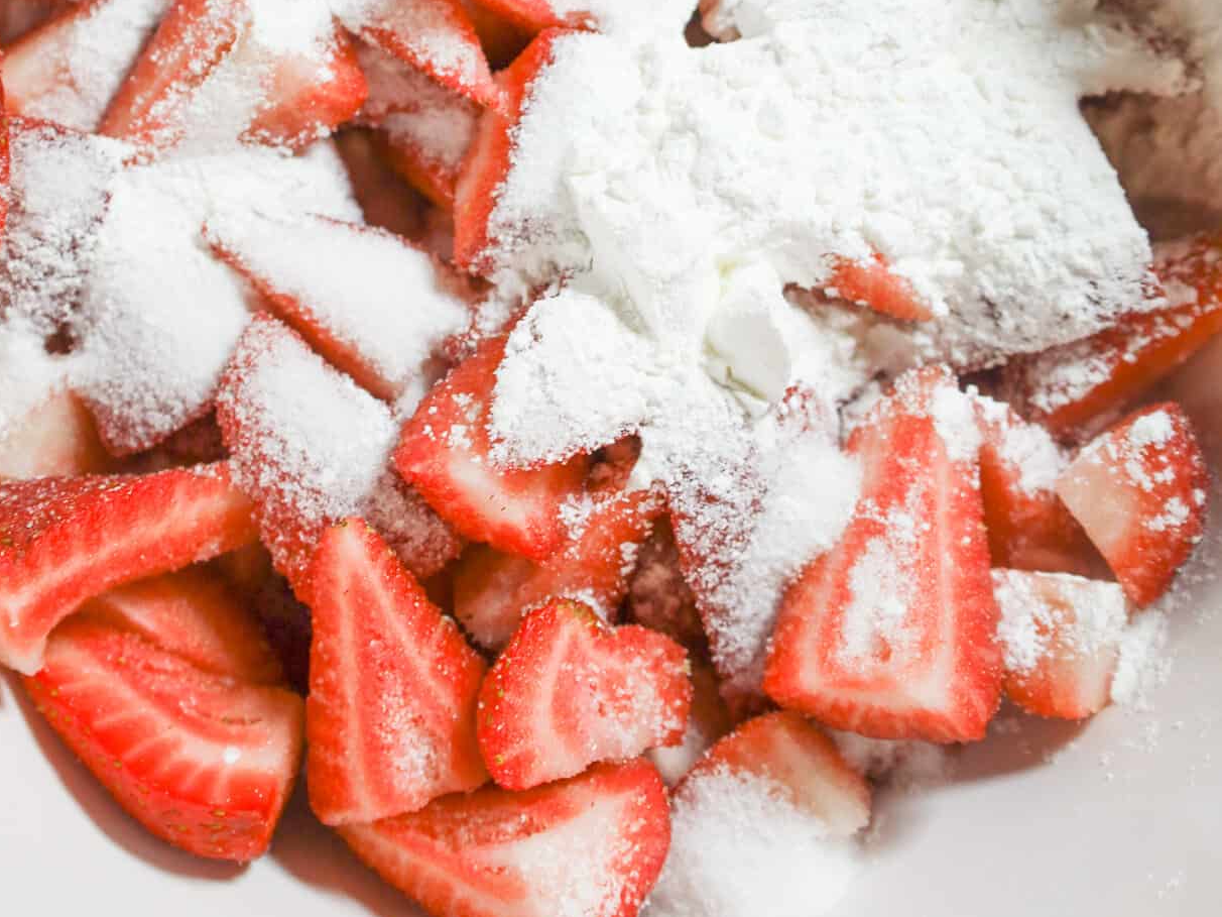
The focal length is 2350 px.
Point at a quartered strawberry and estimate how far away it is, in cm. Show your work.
Location: (896, 589)
Opposite edges: (876, 734), (930, 370)
Span in pixels = √((930 - 876)² + (734 - 370)²) = 368 px
Actual span ≈ 3.6 cm
Distance from the camera = focal length · actual span / span in pixels = 2350 · 3.6 / 368 = 23.0 cm
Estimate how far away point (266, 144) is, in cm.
24.6
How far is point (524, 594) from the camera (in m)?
0.24
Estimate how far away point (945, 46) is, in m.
0.24
